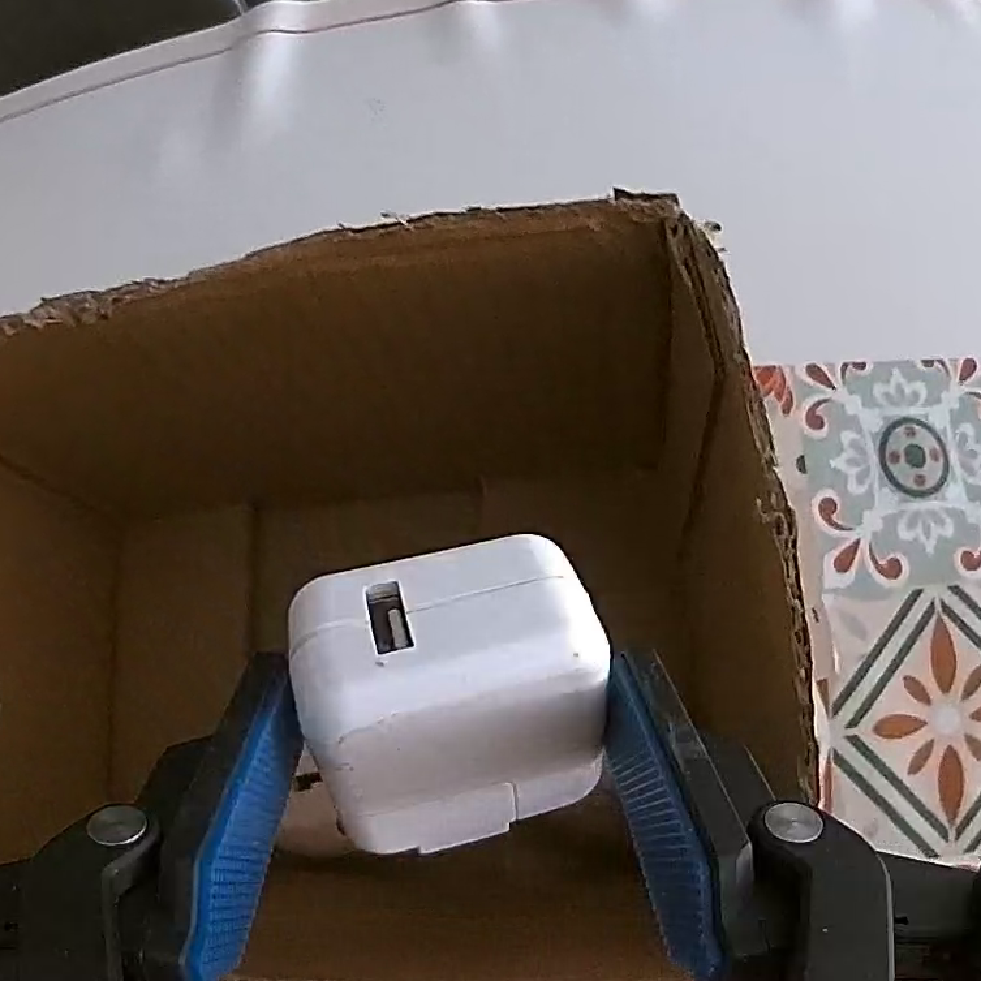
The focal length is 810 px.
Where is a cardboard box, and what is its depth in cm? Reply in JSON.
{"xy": [123, 476], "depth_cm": 26.9}
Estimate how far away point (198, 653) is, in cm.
29.2
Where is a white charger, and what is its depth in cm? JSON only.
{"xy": [448, 682], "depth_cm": 10.3}
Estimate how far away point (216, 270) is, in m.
0.174
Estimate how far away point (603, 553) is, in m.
0.271
